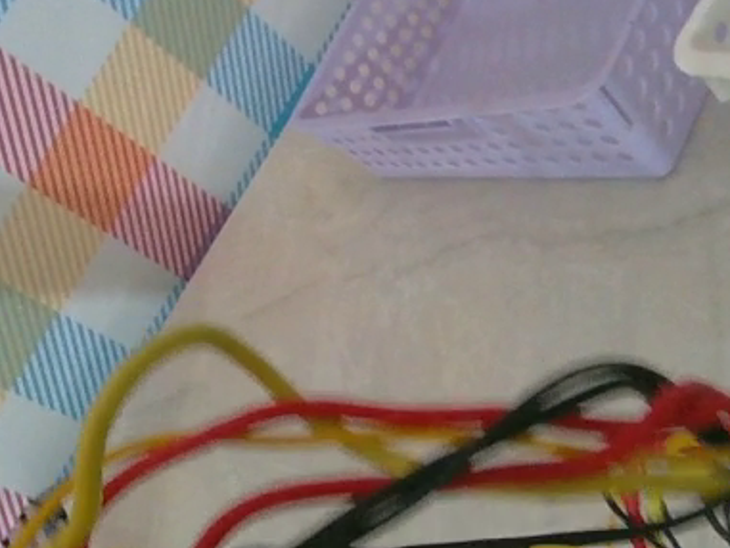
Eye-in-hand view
Depth comparison between the spot at (627, 313) and the spot at (23, 319): which is farther? Return JSON.
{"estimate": "spot at (23, 319)"}
Distance of the spot at (334, 470) from the lens? Measure in centimeters. Return JSON.
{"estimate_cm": 44.2}
How far back from the lens is the spot at (435, 336)? Measure in centimeters. Return JSON.
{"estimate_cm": 44.0}
Let me know the depth of the spot at (294, 468). Measure in centimeters. Return JSON.
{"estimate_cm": 46.7}
What is the distance between the camera and the spot at (2, 422)? Measure in centimeters. Return JSON.
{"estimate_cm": 68.2}
The spot at (121, 45) is less than 30 centimetres from camera, true? Return JSON.
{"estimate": false}
Q: distance between the spot at (294, 468) and the spot at (121, 45)? Measure in centimeters. Return JSON.
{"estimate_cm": 43.3}
How long would a straight line from the spot at (23, 319) to the spot at (2, 422) be? Measure in centimeters. Return JSON.
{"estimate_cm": 10.1}
